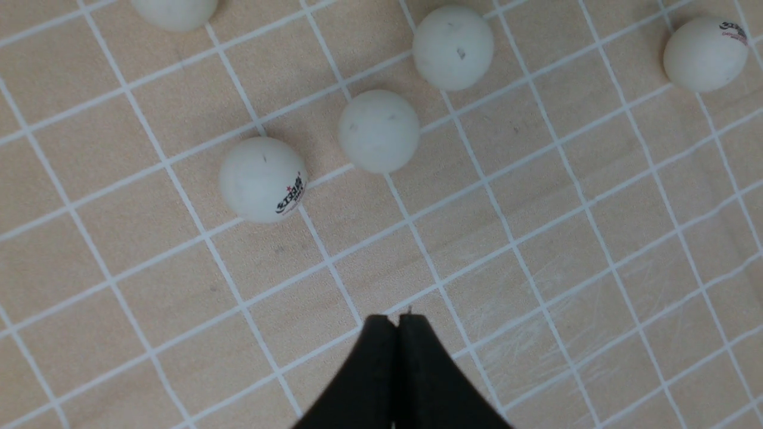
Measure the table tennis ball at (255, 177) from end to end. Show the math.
True span: about 3.8 cm
Endpoints: (221, 166), (303, 194)
Apparent span = sqrt((303 - 221)^2 + (194 - 166)^2) = 87 px
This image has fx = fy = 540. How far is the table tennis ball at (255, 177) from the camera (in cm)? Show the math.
Distance = focal length * true span / apparent span = 540 * 3.8 / 87 = 23.6 cm
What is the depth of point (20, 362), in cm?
25.0
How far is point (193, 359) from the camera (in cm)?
26.5
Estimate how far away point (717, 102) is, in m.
0.323
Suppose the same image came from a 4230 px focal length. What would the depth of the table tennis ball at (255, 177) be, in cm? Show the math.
Distance = focal length * true span / apparent span = 4230 * 3.8 / 87 = 184.8 cm
